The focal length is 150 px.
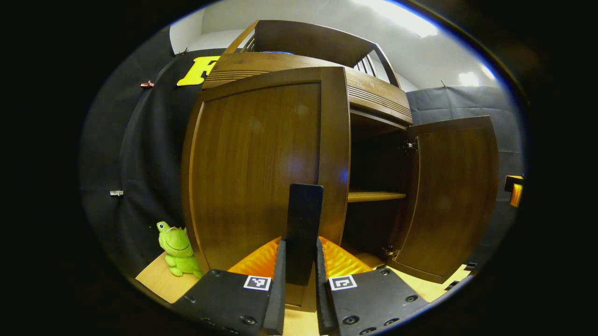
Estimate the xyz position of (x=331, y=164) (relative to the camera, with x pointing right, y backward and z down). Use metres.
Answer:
(0.037, -0.161, -0.006)

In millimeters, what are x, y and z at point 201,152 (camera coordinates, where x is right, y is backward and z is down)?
(-160, -210, -34)

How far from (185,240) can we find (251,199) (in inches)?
13.14

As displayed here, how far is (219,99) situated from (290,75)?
132mm

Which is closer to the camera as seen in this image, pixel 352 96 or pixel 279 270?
pixel 279 270

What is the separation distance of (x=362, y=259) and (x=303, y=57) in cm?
73.1

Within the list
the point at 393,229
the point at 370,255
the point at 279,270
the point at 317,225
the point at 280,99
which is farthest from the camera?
the point at 370,255

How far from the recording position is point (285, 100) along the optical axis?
0.177 m

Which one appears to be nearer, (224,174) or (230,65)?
(224,174)

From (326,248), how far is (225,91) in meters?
0.289

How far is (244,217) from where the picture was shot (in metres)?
0.190

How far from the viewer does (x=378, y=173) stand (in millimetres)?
472

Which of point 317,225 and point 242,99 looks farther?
point 242,99

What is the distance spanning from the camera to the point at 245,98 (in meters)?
0.194

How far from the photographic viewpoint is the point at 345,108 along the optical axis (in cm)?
16.0

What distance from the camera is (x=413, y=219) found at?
1.004 ft

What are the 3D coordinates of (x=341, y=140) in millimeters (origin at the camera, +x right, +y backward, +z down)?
(49, -160, -38)

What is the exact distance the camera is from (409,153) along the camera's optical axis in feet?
1.109

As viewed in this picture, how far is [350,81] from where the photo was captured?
29.5 cm

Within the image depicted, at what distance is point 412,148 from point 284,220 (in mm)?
397

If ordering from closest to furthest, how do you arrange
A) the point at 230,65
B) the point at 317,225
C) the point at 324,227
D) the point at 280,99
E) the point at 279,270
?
1. the point at 279,270
2. the point at 317,225
3. the point at 324,227
4. the point at 280,99
5. the point at 230,65

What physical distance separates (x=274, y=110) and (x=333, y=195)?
14.0 cm

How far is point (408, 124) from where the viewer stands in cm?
33.4
